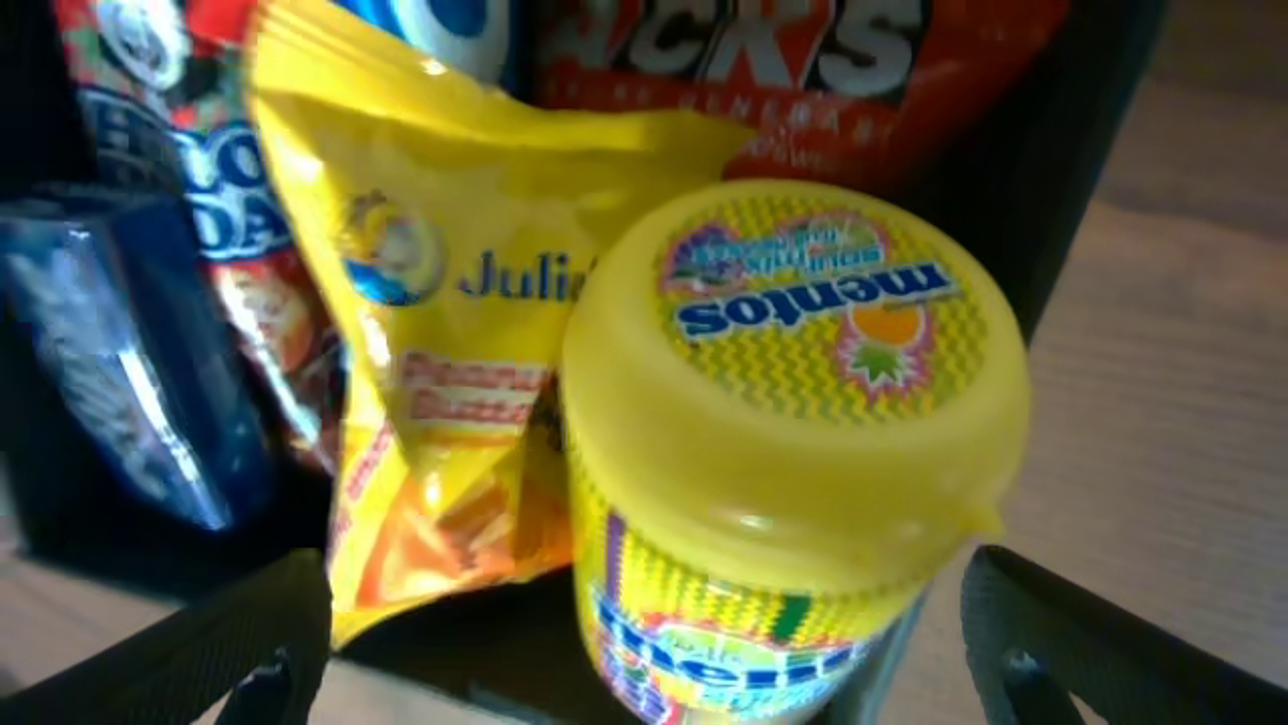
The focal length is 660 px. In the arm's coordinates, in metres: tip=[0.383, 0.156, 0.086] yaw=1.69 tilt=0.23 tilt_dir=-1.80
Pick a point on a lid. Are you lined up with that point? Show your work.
Lid: at (797, 375)
Spot straight below the gripper: (636, 599)
Error right in the image ≈ 0.019 m
Error up in the image ≈ 0.041 m
Image right, in the arm's axes = (cos(yaw), sin(yaw)) = (cos(1.69), sin(1.69)) = (-0.119, 0.993)
Image up, in the arm's axes = (-sin(yaw), cos(yaw)) = (-0.993, -0.119)
Move = error right × image right + error up × image up = 0.019 × (-0.119, 0.993) + 0.041 × (-0.993, -0.119) = (-0.043, 0.014) m
Target = tip + move = (0.383, 0.156) + (-0.043, 0.014) = (0.340, 0.170) m
Length of the move = √((-0.043)² + 0.014²) = 0.045 m
Lined up (within 0.02 m)? 0.045 ≥ 0.02, so no
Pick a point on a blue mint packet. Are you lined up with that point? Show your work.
Blue mint packet: at (109, 295)
Spot straight below the gripper: (636, 599)
Error right in the image ≈ -0.109 m
Error up in the image ≈ 0.034 m
Image right, in the arm's axes = (cos(yaw), sin(yaw)) = (cos(1.69), sin(1.69)) = (-0.119, 0.993)
Image up, in the arm's axes = (-sin(yaw), cos(yaw)) = (-0.993, -0.119)
Move = error right × image right + error up × image up = -0.109 × (-0.119, 0.993) + 0.034 × (-0.993, -0.119) = (-0.021, -0.112) m
Target = tip + move = (0.383, 0.156) + (-0.021, -0.112) = (0.362, 0.044) m
Length of the move = √((-0.021)² + (-0.112)²) = 0.114 m
Lined up (within 0.02 m)? 0.114 ≥ 0.02, so no
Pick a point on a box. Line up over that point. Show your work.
Box: at (486, 645)
Spot straight below the gripper: (636, 599)
Error right in the image ≈ -0.042 m
Error up in the image ≈ -0.046 m
Image right, in the arm's axes = (cos(yaw), sin(yaw)) = (cos(1.69), sin(1.69)) = (-0.119, 0.993)
Image up, in the arm's axes = (-sin(yaw), cos(yaw)) = (-0.993, -0.119)
Move = error right × image right + error up × image up = -0.042 × (-0.119, 0.993) + (-0.046) × (-0.993, -0.119) = (0.051, -0.036) m
Target = tip + move = (0.383, 0.156) + (0.051, -0.036) = (0.434, 0.120) m
Length of the move = √(0.051² + (-0.036)²) = 0.062 m
Lined up before the move (within 0.02 m)? 0.062 ≥ 0.02, so no
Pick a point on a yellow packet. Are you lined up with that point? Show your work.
Yellow packet: at (457, 192)
Spot straight below the gripper: (636, 599)
Error right in the image ≈ -0.022 m
Error up in the image ≈ 0.057 m
Image right, in the arm's axes = (cos(yaw), sin(yaw)) = (cos(1.69), sin(1.69)) = (-0.119, 0.993)
Image up, in the arm's axes = (-sin(yaw), cos(yaw)) = (-0.993, -0.119)
Move = error right × image right + error up × image up = -0.022 × (-0.119, 0.993) + 0.057 × (-0.993, -0.119) = (-0.054, -0.029) m
Target = tip + move = (0.383, 0.156) + (-0.054, -0.029) = (0.329, 0.127) m
Length of the move = √((-0.054)² + (-0.029)²) = 0.061 m
Lined up (within 0.02 m)? 0.061 ≥ 0.02, so no
